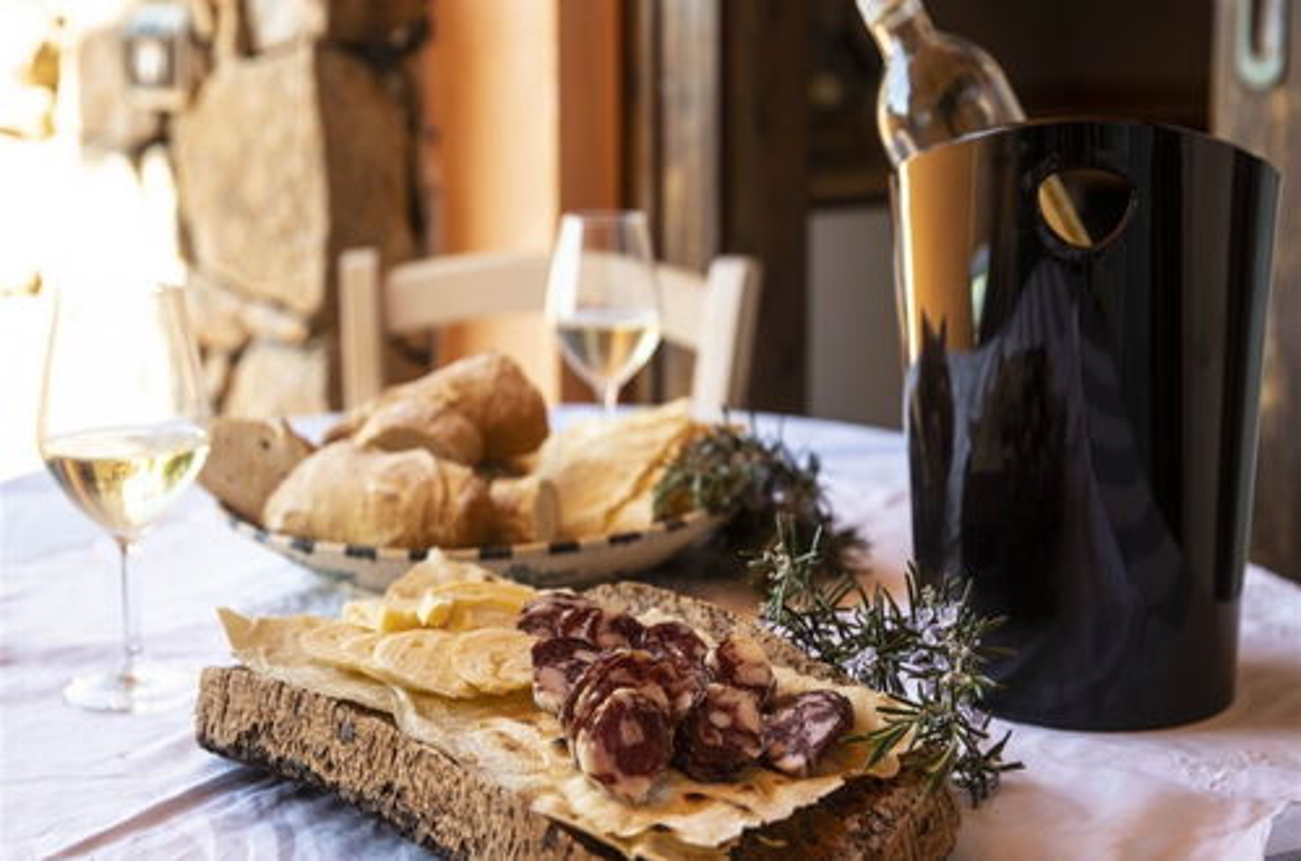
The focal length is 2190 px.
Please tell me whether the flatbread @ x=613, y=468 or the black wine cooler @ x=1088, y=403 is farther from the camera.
flatbread
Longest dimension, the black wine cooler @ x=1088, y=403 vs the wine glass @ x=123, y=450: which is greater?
black wine cooler
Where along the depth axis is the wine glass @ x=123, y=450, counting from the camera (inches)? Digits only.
42.6
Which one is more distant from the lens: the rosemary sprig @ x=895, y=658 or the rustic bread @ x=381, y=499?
rustic bread
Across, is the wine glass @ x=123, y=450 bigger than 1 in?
yes
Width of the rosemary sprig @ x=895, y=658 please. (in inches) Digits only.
3.3
